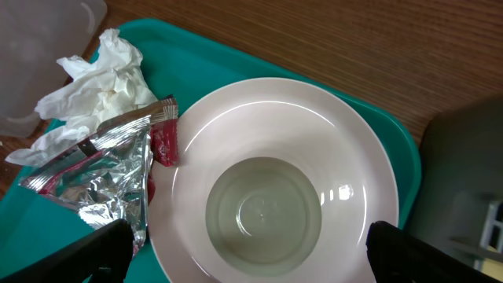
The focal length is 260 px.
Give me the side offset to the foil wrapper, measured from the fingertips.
Left by 11.2 centimetres.
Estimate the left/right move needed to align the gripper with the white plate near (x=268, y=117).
Right by 1.5 centimetres.
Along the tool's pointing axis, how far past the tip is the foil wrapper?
8.0 centimetres.
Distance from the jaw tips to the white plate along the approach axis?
13.2 centimetres.
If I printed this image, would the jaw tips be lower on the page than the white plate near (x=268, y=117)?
Yes.
